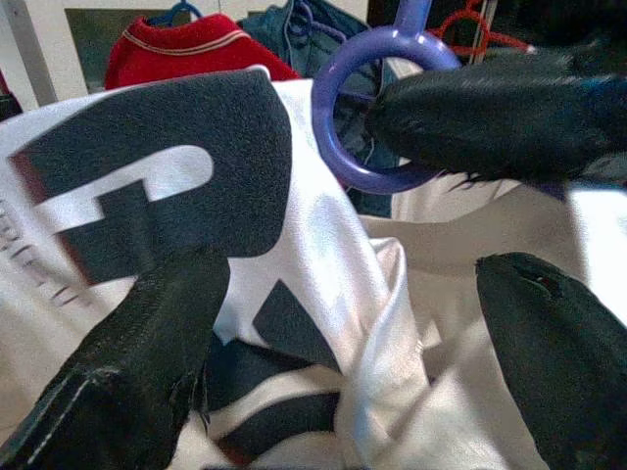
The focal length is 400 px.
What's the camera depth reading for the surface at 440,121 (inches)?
It's 3.8 inches away.
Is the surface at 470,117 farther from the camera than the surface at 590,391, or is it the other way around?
The farther one is the surface at 470,117.
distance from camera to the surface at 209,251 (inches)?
The depth is 3.8 inches.
